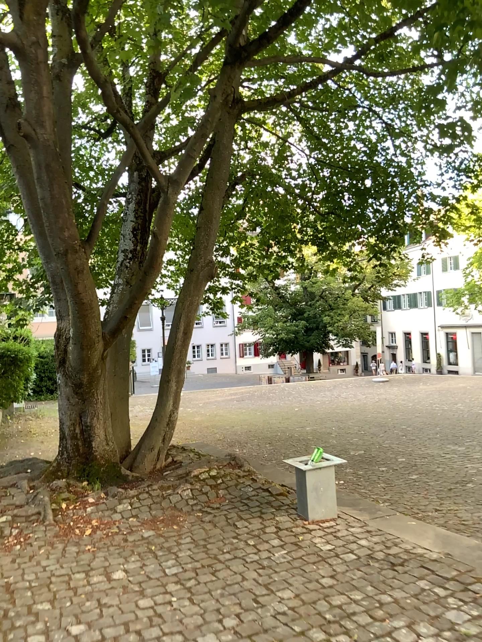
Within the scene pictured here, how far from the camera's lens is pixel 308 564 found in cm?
307

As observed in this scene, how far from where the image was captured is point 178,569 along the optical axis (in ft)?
10.1

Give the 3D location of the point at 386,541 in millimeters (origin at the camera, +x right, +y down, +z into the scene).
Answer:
(921, 1431, 3359)

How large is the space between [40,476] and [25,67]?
3369 mm

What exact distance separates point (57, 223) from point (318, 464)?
2.63 metres

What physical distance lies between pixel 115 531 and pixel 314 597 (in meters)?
1.61

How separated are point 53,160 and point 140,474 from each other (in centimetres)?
278

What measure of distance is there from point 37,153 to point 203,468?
305cm

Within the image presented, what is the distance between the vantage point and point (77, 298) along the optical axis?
4.44 m

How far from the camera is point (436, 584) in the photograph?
2783 millimetres

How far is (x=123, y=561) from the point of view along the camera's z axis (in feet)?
10.6

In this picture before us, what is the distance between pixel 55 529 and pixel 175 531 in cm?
86

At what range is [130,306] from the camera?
4477mm

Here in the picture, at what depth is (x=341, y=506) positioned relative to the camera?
4156 mm

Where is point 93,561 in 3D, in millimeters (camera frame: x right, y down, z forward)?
(-888, 1498, 3232)

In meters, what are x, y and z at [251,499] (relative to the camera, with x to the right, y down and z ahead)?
(0.09, 1.47, 4.24)

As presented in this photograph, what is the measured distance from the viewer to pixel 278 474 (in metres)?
4.86

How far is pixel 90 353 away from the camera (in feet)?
15.5
